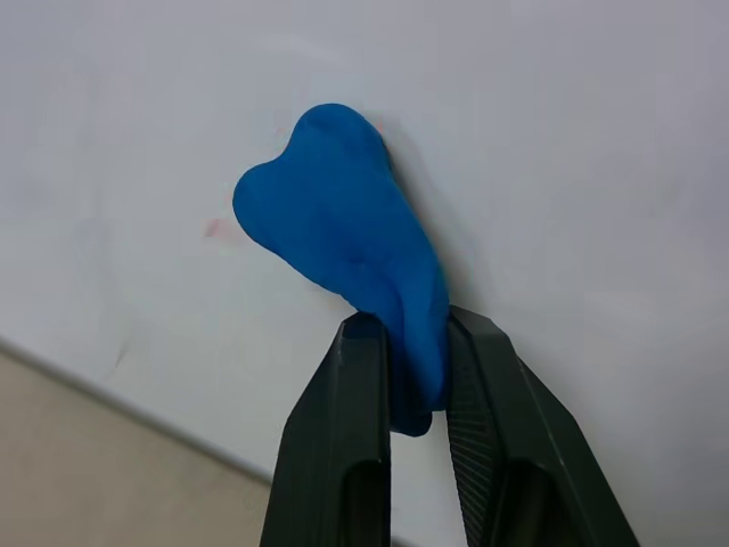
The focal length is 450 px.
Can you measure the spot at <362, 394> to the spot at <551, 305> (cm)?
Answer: 5.7 cm
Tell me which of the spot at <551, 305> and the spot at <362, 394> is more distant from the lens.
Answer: The spot at <551, 305>
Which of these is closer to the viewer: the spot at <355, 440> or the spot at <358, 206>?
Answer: The spot at <355, 440>
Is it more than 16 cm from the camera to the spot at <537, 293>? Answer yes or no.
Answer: No
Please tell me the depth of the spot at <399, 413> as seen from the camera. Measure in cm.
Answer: 8.7 cm
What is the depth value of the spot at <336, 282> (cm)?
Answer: 9.3 cm
